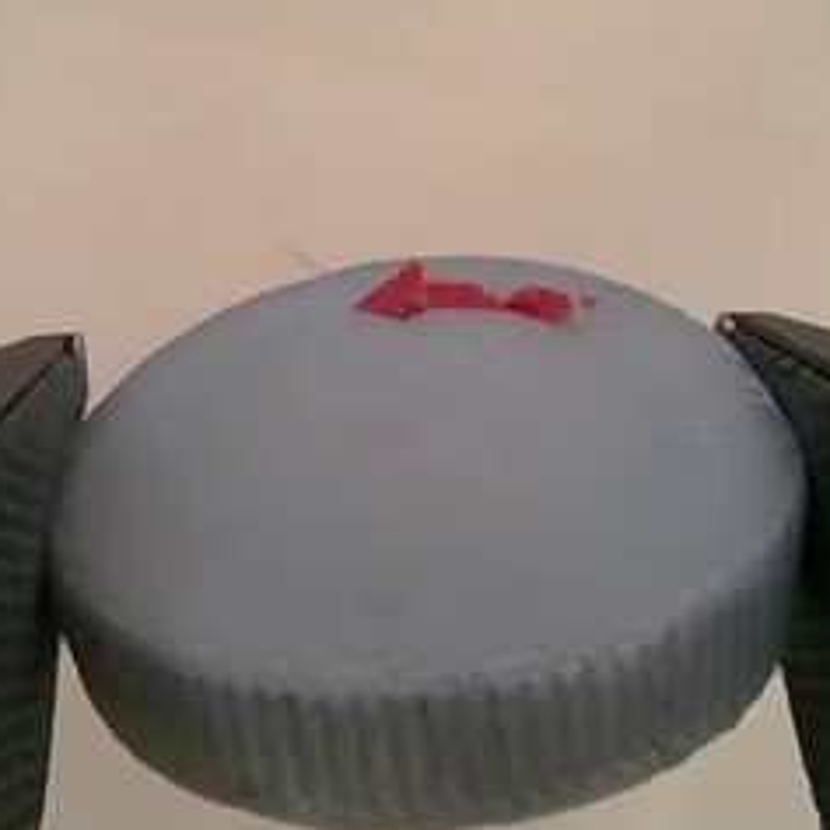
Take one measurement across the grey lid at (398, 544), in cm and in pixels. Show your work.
Real size ≈ 4.3 cm
Edges: (57, 544), (796, 544)
Apparent size = 796 - 57 = 739 px
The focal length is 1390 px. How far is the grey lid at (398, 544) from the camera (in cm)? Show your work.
Depth = focal length × real size / apparent size = 1390 × 4.3 / 739 = 8.1 cm
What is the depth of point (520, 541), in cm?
7.8
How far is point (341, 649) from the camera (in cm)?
7.2
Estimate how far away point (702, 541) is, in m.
0.077
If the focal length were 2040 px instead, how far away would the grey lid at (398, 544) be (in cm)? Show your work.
Depth = focal length × real size / apparent size = 2040 × 4.3 / 739 = 11.9 cm
